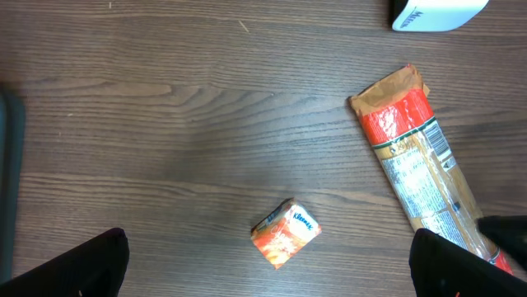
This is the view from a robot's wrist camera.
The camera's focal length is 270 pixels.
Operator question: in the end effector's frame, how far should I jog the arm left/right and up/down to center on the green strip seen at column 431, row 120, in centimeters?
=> 20.2 cm to the right and 3.8 cm down
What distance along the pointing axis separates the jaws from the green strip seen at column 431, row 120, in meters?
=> 0.235 m
